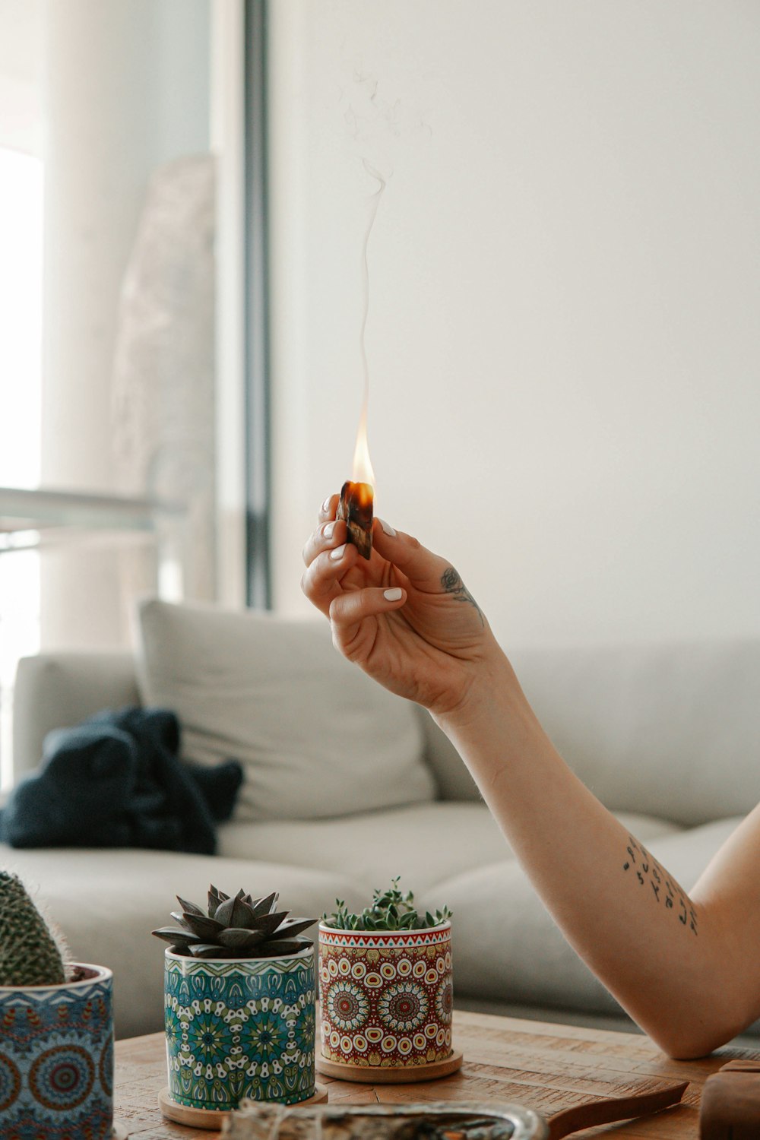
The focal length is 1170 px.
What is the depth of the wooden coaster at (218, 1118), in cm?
60.2
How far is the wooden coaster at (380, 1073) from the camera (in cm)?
70.0
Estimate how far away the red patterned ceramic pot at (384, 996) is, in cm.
71.1
